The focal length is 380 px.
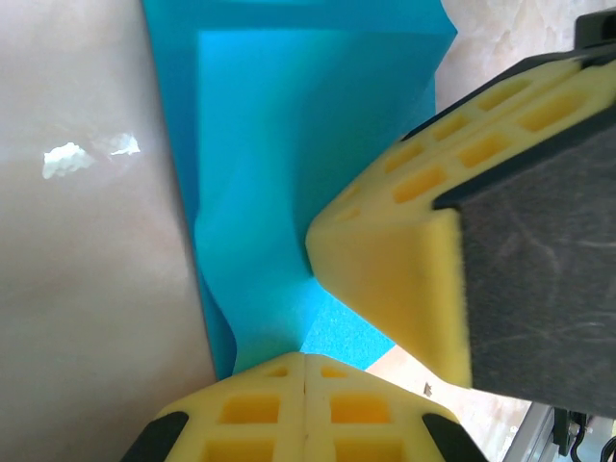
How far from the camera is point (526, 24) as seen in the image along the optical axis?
17.3 cm

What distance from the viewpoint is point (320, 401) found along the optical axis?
0.222 feet

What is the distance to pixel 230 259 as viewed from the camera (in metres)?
0.08

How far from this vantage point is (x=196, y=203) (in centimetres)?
6.9

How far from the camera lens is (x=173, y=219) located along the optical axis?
6.9 cm

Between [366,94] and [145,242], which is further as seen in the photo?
[366,94]

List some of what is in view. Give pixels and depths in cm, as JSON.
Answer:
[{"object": "small white fleck", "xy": [67, 159], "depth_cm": 5.6}]

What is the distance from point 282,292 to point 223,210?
0.083 ft

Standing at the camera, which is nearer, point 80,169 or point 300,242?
point 80,169

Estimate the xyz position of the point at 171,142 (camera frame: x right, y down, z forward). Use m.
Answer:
(-0.022, -0.016, 0.065)

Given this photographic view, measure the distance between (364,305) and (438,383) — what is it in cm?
10.5

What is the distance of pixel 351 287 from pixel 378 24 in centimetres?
6.7

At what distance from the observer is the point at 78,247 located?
0.194 feet

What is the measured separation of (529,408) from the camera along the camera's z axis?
0.28 meters

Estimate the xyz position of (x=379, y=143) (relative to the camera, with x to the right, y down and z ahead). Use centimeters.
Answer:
(2.1, -2.5, 10.4)

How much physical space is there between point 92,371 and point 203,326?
0.82 inches

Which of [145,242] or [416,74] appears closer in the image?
[145,242]

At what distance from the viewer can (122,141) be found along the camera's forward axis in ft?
0.20
